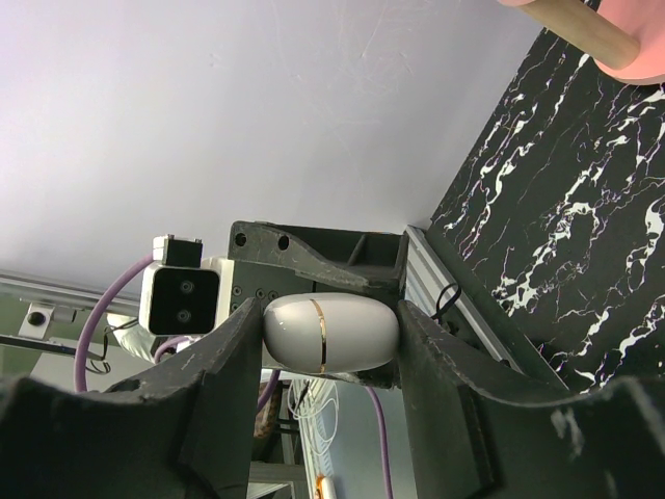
- the spot at (360, 480) distance from lens (centimeters): 71.1
- the spot at (25, 49) depth value (centimeters): 51.3
- the spot at (366, 245) distance from the spot at (567, 158) (centimeters): 38.6
